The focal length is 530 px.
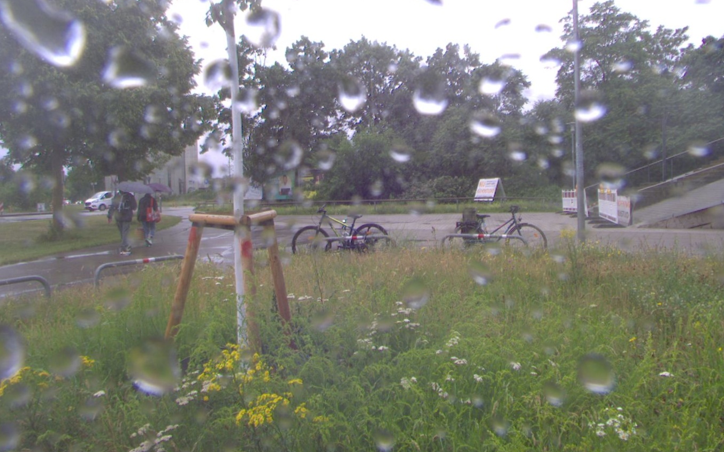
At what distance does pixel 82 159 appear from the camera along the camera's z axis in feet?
78.8

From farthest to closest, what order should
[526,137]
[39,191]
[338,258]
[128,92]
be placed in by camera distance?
[39,191], [526,137], [128,92], [338,258]

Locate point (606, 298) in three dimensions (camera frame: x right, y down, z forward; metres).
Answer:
(2.55, 0.73, 5.45)

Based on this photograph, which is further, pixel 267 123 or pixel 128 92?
pixel 267 123

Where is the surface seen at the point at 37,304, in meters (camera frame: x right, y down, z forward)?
(-3.55, 0.82, 5.91)

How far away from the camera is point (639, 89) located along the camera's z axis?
37588 mm

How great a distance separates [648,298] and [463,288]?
216 cm

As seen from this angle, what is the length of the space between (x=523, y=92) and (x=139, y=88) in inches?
1424

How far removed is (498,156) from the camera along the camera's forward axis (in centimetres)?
4041

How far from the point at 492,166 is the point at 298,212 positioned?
1581 cm

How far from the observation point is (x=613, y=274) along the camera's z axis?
621 centimetres

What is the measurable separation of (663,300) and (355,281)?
366cm

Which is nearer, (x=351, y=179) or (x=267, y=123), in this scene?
(x=351, y=179)

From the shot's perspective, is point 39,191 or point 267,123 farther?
point 39,191

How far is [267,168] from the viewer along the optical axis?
48658mm

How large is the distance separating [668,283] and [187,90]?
25.3 m

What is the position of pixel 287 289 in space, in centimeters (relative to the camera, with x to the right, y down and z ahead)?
(-86, 70, 615)

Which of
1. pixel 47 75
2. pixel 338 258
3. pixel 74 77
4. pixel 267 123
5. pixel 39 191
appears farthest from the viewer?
pixel 39 191

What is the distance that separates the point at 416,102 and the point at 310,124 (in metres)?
12.6

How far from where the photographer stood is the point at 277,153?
4849cm

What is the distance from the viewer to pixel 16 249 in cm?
1508

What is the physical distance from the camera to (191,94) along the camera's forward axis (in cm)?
2647

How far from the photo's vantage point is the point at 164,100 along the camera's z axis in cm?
2429
